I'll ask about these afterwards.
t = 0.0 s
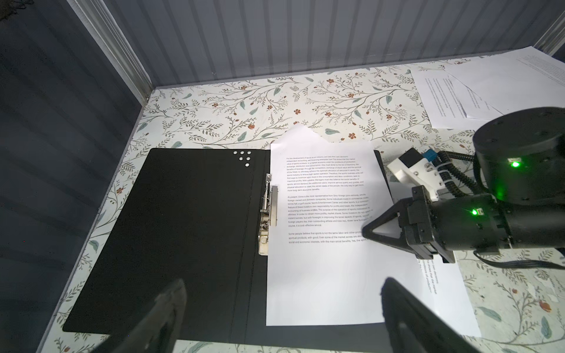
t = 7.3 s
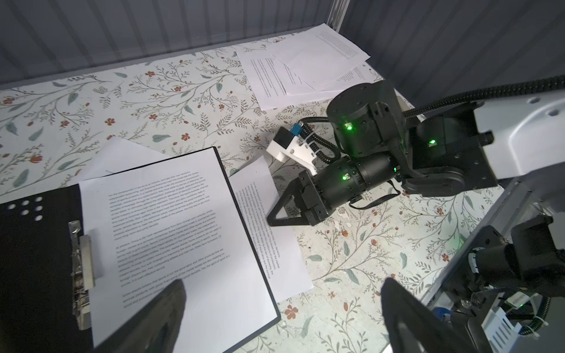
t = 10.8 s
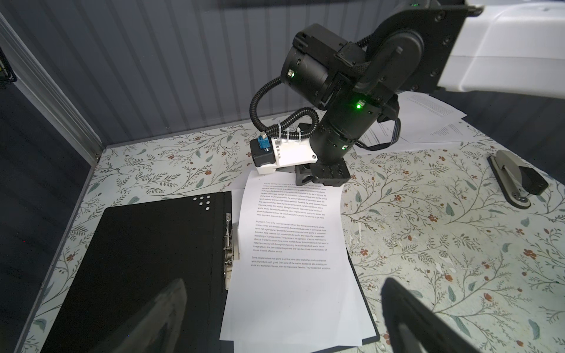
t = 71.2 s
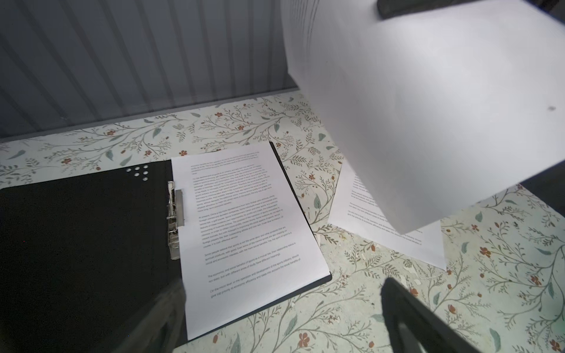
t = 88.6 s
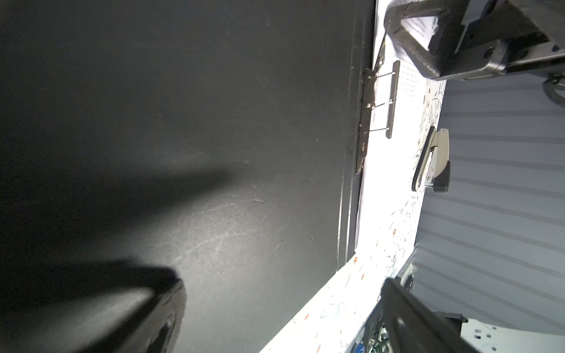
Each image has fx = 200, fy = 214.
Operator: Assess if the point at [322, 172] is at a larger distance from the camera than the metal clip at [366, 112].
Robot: No.
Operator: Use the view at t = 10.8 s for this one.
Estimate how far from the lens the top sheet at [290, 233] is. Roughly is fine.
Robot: 40 centimeters.
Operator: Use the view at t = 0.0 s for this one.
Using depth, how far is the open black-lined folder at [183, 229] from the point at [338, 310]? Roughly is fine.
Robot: 27 centimeters.
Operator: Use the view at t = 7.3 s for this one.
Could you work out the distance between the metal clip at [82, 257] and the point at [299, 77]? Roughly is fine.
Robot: 56 centimeters.
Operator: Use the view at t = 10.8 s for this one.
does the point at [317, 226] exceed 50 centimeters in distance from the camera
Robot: No.
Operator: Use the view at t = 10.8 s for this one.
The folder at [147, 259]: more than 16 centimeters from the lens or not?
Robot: Yes.
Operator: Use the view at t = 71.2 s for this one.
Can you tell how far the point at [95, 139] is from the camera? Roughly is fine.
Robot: 43 centimeters.
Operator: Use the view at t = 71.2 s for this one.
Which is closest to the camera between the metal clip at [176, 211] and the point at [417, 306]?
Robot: The point at [417, 306].
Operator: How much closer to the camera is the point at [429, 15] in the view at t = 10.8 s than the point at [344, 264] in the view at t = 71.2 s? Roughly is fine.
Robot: 17 centimeters.
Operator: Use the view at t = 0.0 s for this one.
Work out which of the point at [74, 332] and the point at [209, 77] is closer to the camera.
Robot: The point at [74, 332].
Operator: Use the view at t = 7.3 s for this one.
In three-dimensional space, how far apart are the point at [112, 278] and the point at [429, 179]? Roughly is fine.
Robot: 42 centimeters.
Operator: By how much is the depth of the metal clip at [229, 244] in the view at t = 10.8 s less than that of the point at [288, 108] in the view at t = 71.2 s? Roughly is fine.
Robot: 19 centimeters.
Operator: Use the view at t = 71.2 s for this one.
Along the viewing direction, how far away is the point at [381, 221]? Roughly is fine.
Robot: 38 centimeters.
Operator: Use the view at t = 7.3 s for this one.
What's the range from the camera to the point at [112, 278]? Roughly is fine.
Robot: 27 centimeters.
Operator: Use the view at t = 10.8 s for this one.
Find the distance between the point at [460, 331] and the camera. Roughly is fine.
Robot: 30 centimeters.
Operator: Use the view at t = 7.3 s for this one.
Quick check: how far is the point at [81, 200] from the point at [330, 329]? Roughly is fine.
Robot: 42 centimeters.
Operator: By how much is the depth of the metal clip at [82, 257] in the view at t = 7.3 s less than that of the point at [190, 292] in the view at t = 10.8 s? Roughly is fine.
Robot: 7 centimeters.
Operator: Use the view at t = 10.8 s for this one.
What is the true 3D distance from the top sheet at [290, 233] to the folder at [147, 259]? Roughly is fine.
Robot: 27 centimeters.
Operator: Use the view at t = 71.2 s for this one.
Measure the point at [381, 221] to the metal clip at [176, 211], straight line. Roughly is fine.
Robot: 37 centimeters.
